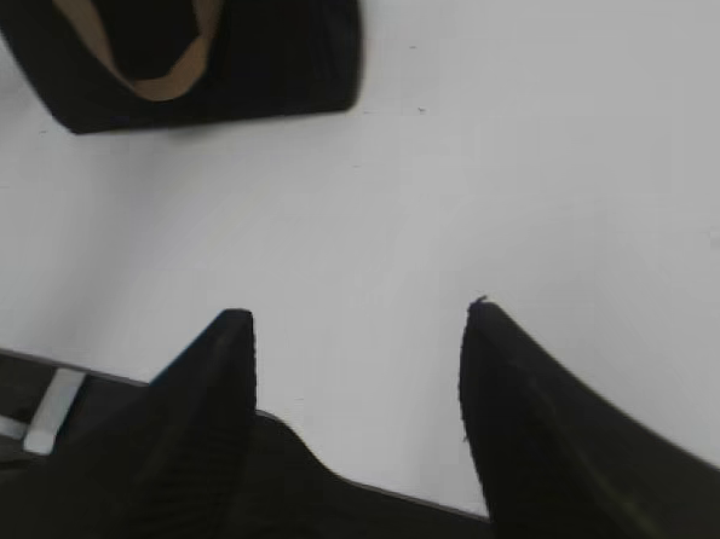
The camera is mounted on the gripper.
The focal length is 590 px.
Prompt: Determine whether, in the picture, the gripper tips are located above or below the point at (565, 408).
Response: above

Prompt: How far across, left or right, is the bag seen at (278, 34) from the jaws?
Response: left: 4.9 centimeters

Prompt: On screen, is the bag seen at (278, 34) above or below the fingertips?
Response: above

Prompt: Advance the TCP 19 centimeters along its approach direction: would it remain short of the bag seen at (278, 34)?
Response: yes

